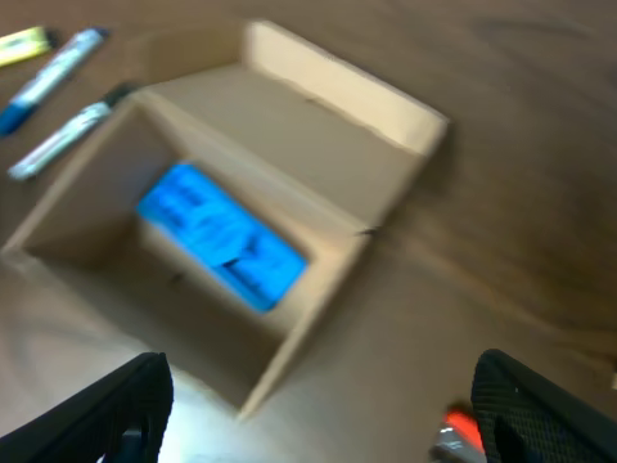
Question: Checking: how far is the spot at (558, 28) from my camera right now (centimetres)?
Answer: Approximately 39.6 cm

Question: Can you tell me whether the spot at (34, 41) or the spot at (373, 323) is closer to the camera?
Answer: The spot at (373, 323)

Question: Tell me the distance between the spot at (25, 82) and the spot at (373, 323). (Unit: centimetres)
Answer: Approximately 40.9 cm

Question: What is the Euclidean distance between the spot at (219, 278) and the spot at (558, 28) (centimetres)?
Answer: Approximately 40.1 cm

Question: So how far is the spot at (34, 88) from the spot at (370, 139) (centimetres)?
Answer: Approximately 32.1 cm

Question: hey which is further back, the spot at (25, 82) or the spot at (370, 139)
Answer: The spot at (25, 82)

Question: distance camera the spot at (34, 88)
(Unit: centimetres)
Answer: Approximately 39.8 cm

